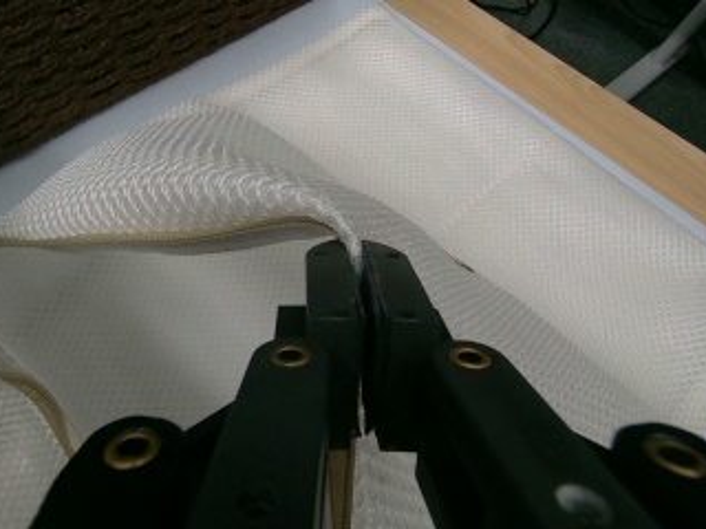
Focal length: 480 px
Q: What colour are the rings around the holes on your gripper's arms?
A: The rings are a brassy gold colour.
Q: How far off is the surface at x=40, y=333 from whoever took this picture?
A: 198 mm
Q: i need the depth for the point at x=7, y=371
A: 187 mm
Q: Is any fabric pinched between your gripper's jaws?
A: Yes, a fold of it is.
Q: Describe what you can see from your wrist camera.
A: Your black gripper is closed on a fold of white, mesh-like fabric with tan edging, and more of the fabric is spread out around it. A dark brown, woven-looking surface is at the top left, and a light wooden edge runs along the top right. Beyond the wood, there is a dark floor with a black cable and a pale grey bar.
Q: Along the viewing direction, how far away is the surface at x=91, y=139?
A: 258 mm
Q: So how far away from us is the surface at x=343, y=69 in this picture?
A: 305 mm
